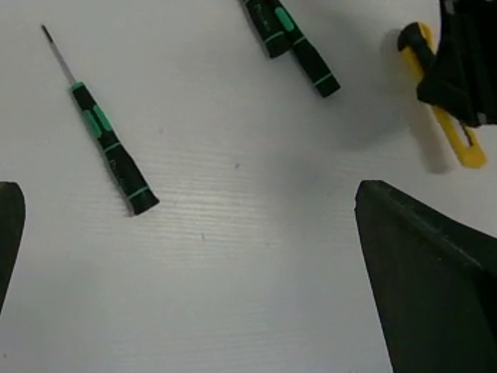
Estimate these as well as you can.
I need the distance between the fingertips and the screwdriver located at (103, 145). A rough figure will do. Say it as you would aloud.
twenty-three centimetres
